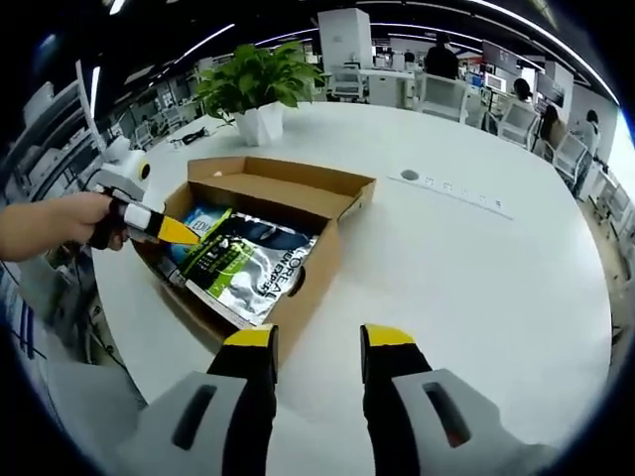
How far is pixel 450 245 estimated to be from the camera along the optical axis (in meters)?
0.274

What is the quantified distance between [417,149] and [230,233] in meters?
0.496

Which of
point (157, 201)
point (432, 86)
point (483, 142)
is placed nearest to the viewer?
point (157, 201)

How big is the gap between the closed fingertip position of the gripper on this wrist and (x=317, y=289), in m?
0.097

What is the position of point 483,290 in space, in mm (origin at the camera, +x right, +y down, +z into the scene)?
(229, 78, 216)

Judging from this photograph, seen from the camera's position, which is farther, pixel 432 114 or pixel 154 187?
pixel 432 114

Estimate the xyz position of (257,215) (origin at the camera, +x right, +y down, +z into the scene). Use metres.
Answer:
(-0.082, -0.025, 0.272)

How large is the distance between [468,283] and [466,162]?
0.382 meters

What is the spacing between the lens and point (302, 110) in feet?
2.737

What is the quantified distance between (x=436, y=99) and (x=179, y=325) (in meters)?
2.216

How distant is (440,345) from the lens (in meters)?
0.185

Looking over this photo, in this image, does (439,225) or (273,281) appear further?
(439,225)

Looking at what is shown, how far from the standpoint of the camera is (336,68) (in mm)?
2451

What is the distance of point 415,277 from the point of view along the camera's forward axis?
9.85 inches

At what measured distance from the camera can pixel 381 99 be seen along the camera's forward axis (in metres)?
2.447

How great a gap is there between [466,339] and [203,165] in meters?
0.506

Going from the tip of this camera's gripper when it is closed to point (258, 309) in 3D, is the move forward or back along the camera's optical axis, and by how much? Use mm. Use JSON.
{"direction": "forward", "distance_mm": 50}

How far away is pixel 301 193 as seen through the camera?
0.346 meters

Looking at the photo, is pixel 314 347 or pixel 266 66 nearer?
pixel 314 347

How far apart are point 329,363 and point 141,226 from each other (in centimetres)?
26.3

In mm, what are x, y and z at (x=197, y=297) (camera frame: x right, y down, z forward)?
(-132, 69, 194)

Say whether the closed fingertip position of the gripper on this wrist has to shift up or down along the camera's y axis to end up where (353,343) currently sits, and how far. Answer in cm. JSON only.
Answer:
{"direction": "down", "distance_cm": 6.6}

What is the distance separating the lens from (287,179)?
0.403 metres

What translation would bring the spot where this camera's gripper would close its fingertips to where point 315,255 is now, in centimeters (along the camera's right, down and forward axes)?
(-1.5, -3.6, 5.9)

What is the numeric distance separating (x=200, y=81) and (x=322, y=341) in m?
0.691

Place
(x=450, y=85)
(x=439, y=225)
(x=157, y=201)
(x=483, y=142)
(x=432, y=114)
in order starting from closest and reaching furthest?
(x=439, y=225)
(x=157, y=201)
(x=483, y=142)
(x=450, y=85)
(x=432, y=114)

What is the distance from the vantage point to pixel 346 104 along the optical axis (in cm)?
84.3
